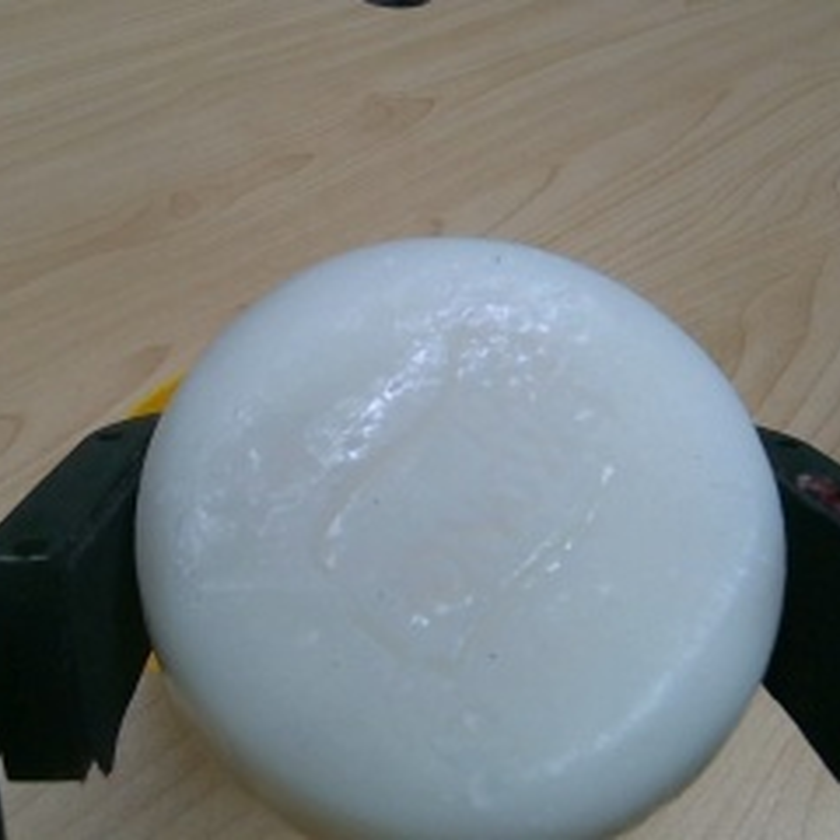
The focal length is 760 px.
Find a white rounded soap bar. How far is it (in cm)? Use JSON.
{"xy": [460, 523], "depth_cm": 7.1}
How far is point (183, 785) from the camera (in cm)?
18.3
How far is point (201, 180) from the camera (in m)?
0.297
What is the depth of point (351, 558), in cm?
7.0
